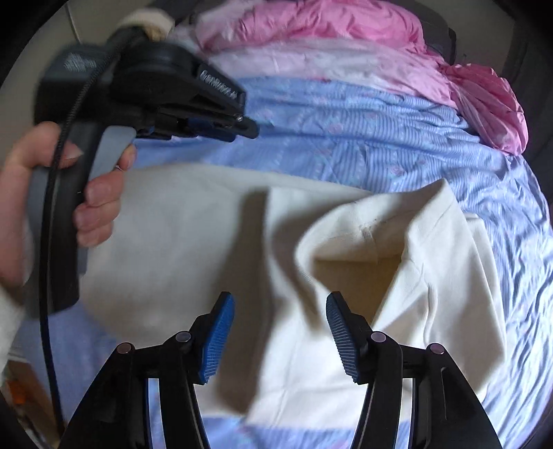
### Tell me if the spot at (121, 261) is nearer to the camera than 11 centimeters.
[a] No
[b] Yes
[a] No

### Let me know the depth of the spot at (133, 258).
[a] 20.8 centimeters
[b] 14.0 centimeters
[a] 20.8 centimeters

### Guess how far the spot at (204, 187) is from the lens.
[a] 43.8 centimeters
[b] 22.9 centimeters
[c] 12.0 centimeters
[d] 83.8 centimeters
[b] 22.9 centimeters

